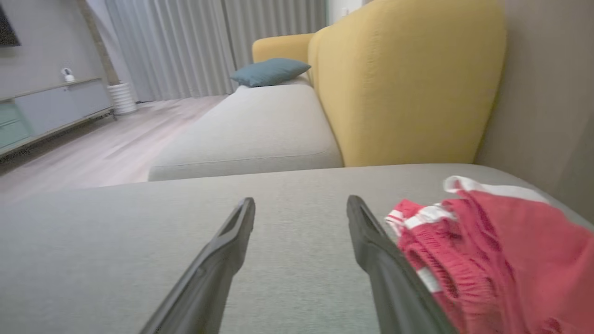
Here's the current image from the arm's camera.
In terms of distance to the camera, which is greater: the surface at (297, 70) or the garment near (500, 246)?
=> the surface at (297, 70)
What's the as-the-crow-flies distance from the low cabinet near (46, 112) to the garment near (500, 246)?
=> about 297.7 centimeters
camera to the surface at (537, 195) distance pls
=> about 20.1 centimeters
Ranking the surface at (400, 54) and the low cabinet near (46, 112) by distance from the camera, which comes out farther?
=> the low cabinet near (46, 112)
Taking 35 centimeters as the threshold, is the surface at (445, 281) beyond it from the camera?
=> nope
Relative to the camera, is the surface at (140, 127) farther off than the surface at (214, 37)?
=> nope
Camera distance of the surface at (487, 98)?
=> about 46.8 centimeters
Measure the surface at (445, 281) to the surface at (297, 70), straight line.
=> about 169.8 centimeters
